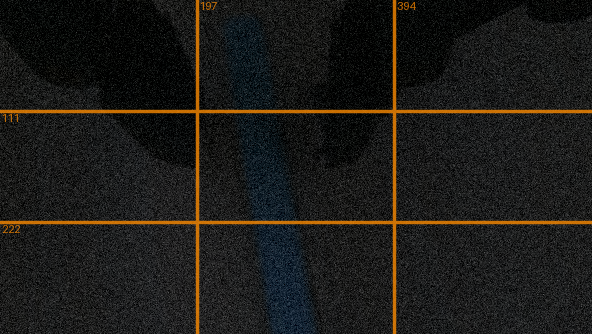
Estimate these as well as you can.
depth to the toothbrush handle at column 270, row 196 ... 4.5 inches
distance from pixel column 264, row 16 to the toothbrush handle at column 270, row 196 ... 2.6 inches
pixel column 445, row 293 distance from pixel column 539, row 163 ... 2.0 inches
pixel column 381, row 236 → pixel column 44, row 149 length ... 4.4 inches
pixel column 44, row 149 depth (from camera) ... 4.8 inches
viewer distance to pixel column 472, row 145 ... 4.8 inches
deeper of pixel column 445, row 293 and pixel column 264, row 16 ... pixel column 264, row 16
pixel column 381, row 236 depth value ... 4.6 inches
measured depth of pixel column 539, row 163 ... 4.8 inches
